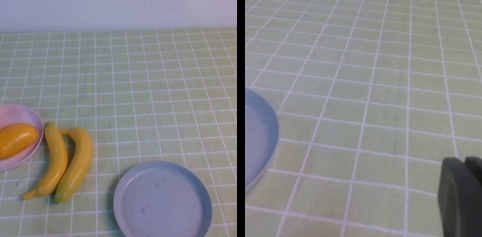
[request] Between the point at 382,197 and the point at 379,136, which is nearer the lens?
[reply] the point at 382,197
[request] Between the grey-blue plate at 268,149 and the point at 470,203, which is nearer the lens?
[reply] the point at 470,203
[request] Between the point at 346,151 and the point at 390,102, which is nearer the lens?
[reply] the point at 346,151
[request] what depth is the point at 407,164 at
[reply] 286 millimetres
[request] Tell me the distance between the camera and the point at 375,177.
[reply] 272 millimetres
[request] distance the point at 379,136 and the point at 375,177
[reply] 53 millimetres
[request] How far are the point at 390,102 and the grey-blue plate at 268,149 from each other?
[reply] 152 millimetres
